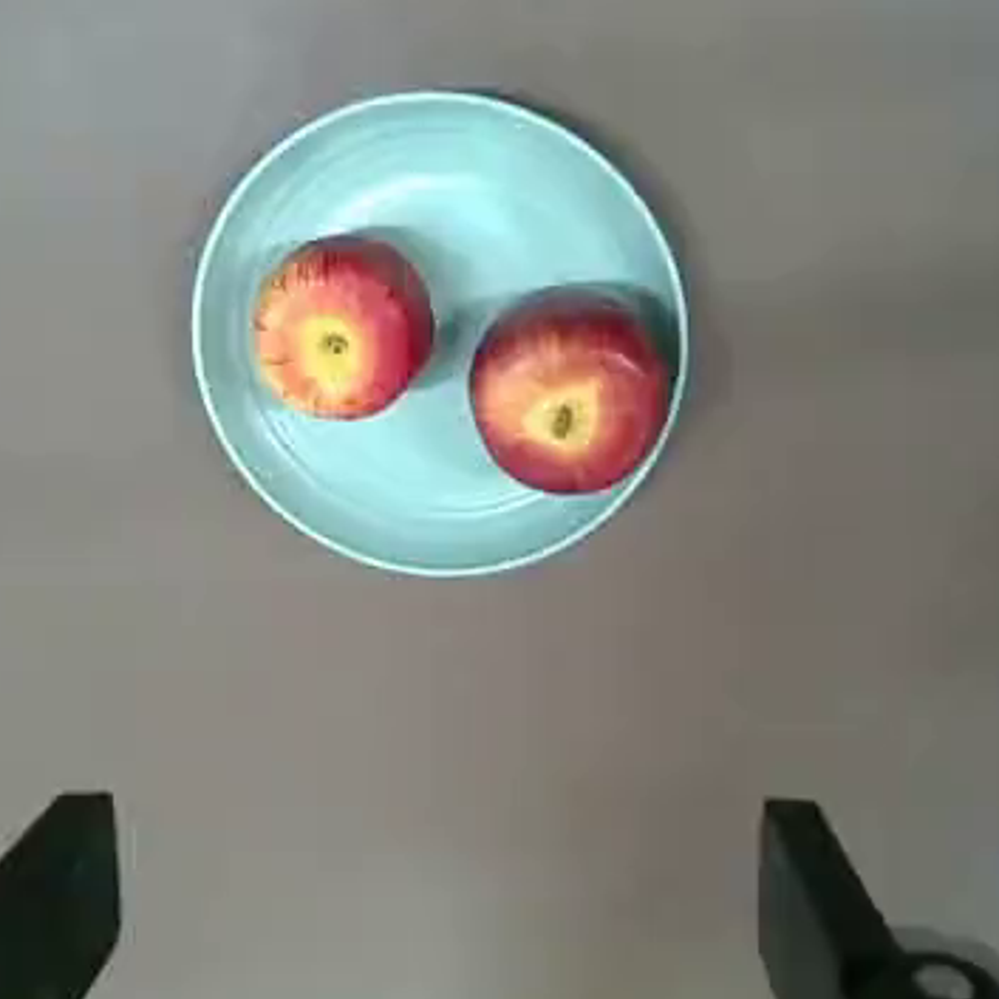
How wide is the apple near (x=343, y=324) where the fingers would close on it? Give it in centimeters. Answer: About 6.6 cm.
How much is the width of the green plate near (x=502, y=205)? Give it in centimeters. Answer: About 20.1 cm.
